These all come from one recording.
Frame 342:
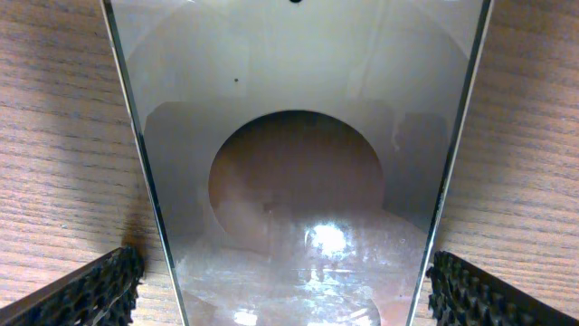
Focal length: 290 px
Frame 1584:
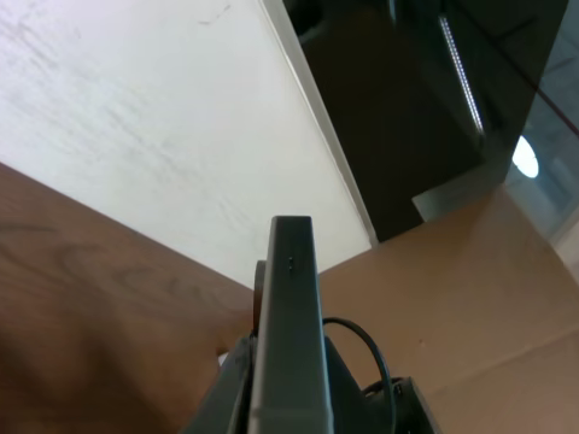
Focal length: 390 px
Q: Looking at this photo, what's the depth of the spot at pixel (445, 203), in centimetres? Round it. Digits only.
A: 114
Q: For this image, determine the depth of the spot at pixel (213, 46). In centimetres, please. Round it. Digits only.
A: 44
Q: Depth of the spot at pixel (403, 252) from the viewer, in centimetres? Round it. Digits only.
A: 115
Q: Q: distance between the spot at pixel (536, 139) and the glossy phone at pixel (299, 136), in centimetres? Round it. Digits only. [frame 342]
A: 7
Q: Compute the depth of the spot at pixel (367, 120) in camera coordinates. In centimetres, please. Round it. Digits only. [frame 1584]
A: 72
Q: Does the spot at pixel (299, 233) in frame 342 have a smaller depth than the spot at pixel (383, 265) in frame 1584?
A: yes
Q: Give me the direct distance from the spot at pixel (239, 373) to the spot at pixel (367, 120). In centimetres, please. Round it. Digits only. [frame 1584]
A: 69
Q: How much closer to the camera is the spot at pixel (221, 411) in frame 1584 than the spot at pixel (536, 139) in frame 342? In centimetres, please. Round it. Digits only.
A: 2
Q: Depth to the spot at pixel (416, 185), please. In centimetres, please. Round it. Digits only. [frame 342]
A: 8
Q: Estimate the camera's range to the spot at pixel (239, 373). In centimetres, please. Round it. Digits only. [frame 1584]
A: 7
